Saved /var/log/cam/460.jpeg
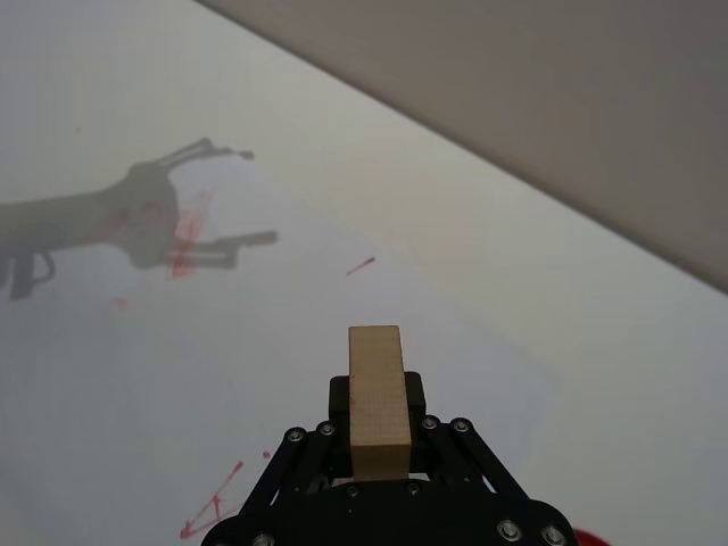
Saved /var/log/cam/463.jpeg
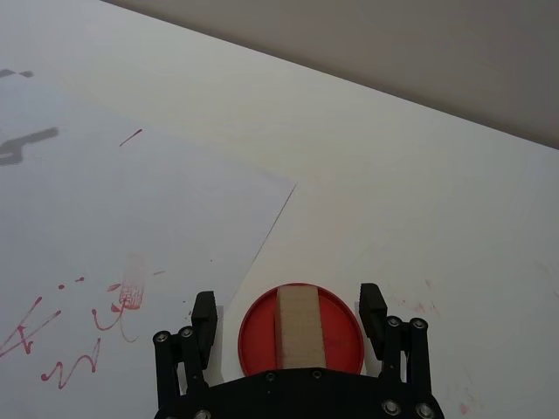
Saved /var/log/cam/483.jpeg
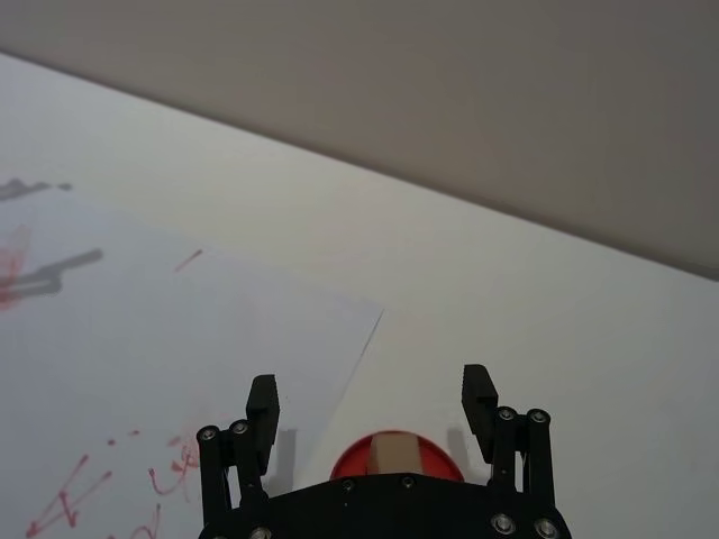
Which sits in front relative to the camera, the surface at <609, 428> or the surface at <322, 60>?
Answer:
The surface at <609, 428>, I think.
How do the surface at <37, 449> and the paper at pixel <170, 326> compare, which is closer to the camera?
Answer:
The surface at <37, 449> is closer.
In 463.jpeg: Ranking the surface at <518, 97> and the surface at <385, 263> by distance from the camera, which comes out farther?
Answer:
The more distant is the surface at <518, 97>.
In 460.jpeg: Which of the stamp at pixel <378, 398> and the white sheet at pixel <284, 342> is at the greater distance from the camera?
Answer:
The white sheet is deeper.
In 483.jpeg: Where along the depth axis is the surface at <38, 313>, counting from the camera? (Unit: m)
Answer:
I'd say 0.254 metres.
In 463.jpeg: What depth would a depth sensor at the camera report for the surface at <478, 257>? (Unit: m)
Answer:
About 0.221 metres from the camera.
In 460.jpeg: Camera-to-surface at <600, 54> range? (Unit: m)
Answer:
Estimated at 0.269 metres.
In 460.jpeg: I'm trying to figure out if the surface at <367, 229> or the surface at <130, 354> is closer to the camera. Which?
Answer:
The surface at <130, 354> is the nearer one.
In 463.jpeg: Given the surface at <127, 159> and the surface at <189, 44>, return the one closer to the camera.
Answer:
It's the surface at <127, 159>.
